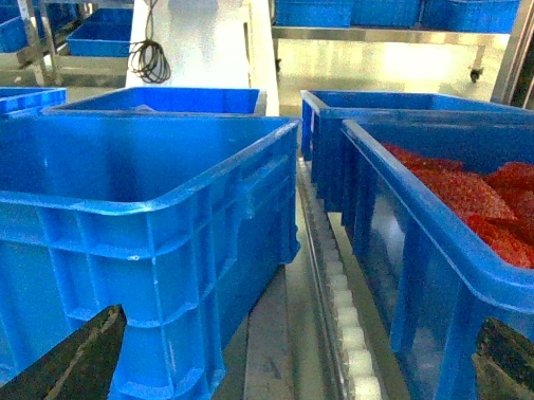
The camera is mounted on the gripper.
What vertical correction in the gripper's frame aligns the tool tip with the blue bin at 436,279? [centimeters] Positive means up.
-10.5
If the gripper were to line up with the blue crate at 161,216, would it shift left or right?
left
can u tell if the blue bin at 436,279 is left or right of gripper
right
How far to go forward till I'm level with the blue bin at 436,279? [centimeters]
15.4
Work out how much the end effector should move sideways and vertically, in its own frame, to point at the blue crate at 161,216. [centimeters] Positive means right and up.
(-5.8, -4.1)
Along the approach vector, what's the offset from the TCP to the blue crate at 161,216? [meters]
0.124
